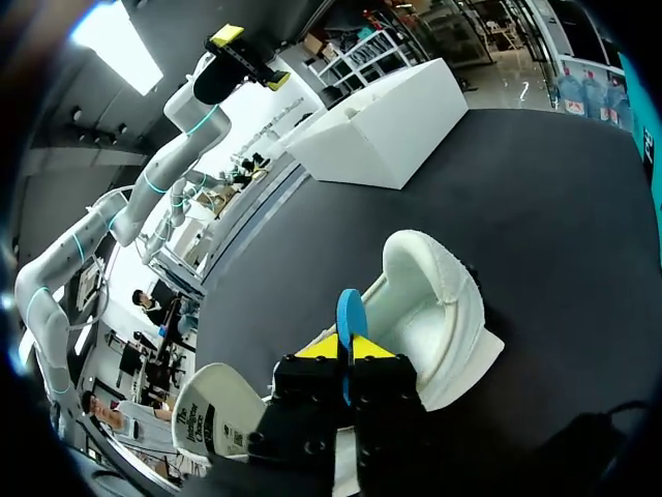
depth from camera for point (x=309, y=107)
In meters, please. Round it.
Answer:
3.71 meters.
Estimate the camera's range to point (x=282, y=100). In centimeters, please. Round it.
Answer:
352 centimeters.
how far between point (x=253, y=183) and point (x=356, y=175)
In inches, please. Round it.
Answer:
71 inches.
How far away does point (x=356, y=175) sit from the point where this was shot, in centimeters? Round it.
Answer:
41 centimeters.
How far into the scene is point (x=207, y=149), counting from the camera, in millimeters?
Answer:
384 millimeters.
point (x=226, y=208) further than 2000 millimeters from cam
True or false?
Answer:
True.
